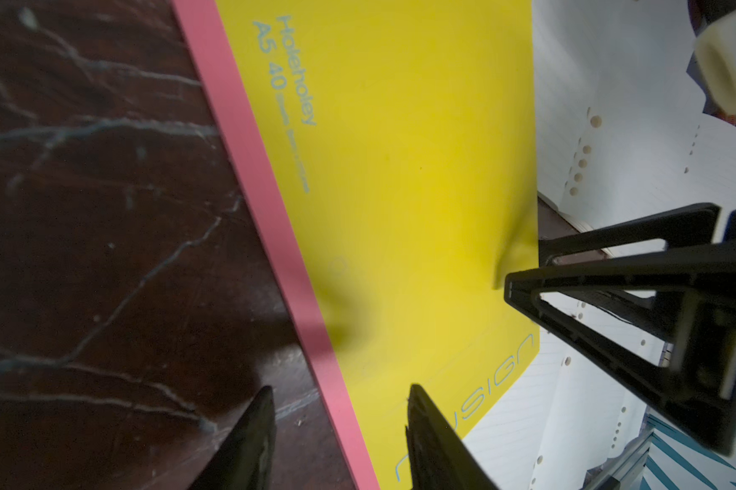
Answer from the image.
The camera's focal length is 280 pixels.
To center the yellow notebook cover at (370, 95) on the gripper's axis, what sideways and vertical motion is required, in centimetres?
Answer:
right 1.1 / up 8.5
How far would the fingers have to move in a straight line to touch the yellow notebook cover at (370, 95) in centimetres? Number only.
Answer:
9.8
